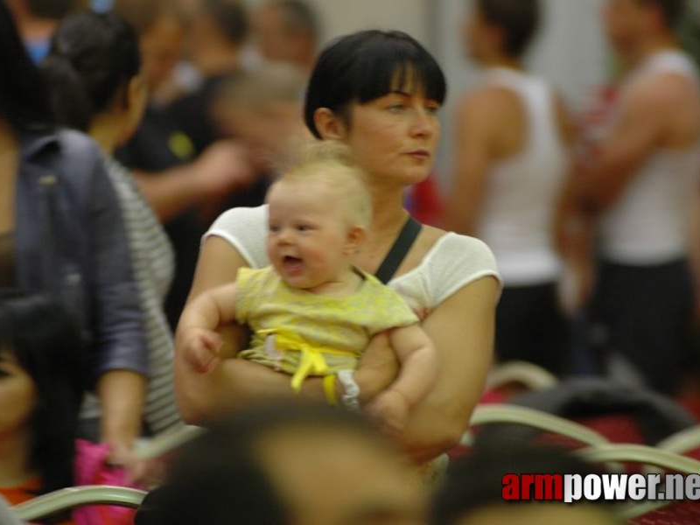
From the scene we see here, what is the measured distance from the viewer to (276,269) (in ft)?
18.0

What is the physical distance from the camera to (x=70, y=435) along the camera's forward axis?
662 centimetres

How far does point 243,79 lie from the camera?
1102 cm

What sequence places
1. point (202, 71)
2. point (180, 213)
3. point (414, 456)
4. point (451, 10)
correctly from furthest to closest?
point (451, 10) > point (202, 71) > point (180, 213) > point (414, 456)

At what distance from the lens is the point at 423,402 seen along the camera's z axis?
5.64 meters

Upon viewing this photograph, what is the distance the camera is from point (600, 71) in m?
16.1

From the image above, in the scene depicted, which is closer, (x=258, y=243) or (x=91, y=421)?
(x=258, y=243)

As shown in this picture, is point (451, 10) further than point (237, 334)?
Yes

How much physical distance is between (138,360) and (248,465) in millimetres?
4226

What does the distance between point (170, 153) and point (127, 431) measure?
362 cm

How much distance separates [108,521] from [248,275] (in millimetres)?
695

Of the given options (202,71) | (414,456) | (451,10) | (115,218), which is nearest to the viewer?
(414,456)

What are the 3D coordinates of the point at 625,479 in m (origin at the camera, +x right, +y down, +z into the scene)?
(0.41, 0.32, 4.86)

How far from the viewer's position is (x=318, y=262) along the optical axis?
5375 millimetres

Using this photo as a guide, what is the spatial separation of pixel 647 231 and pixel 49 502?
19.3ft

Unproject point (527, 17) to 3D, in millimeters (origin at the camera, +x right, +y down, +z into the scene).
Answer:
(625, -866, 11445)

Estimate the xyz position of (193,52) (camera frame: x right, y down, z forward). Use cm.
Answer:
(-78, -105, 1628)

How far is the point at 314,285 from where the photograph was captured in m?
5.46

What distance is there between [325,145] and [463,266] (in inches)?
15.7

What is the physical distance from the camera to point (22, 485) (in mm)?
6543

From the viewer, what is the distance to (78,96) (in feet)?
26.2

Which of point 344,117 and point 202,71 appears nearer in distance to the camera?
point 344,117

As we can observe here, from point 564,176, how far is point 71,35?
3639 mm
